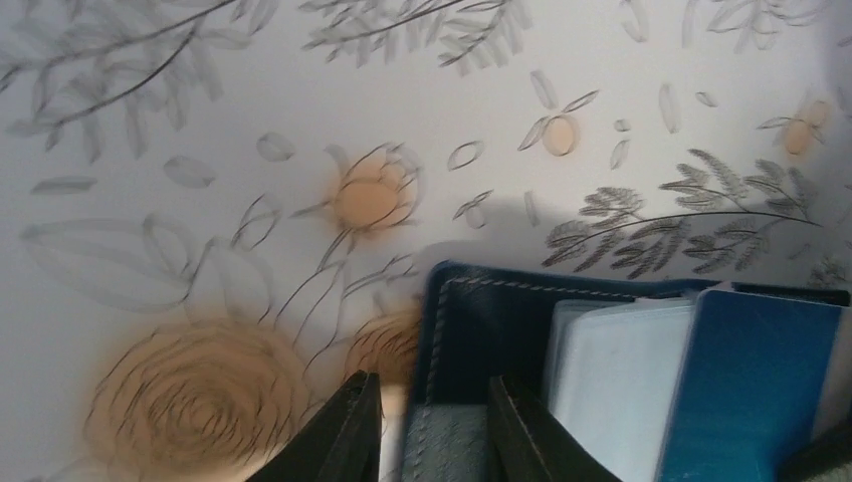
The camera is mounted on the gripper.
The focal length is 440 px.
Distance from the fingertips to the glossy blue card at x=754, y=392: 85 millimetres.
